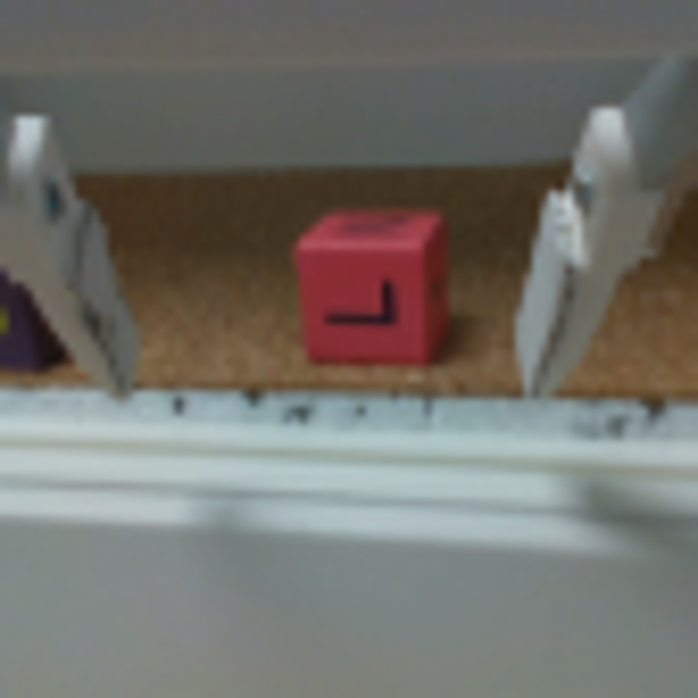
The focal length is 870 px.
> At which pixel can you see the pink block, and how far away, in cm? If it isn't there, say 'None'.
(369, 294), 24cm
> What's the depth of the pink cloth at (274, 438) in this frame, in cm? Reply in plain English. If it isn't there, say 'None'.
None
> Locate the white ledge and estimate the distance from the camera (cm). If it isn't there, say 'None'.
(336, 469), 22cm
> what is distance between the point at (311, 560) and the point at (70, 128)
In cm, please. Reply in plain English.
The distance separating the point at (311, 560) and the point at (70, 128) is roughly 42cm.
